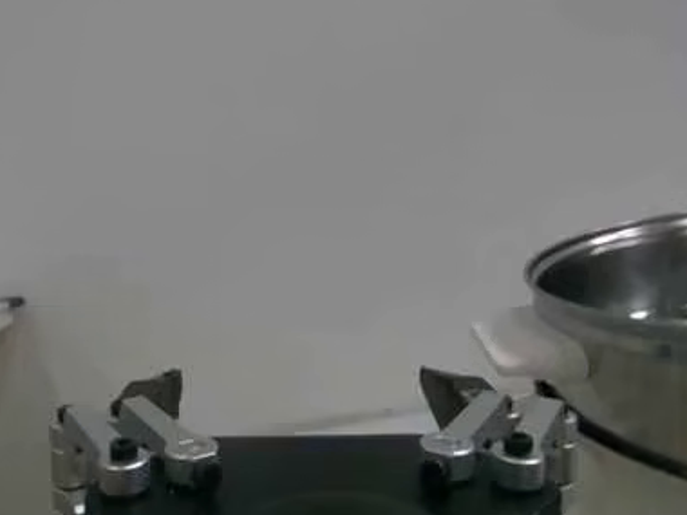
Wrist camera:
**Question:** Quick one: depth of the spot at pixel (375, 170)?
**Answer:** 672 mm or so.

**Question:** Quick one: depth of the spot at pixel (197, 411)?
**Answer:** 711 mm or so.

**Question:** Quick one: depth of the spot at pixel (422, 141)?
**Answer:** 670 mm or so.

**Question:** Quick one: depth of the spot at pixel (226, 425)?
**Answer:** 715 mm or so.

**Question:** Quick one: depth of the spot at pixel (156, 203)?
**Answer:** 661 mm or so.

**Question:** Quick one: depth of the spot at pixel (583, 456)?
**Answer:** 345 mm or so.

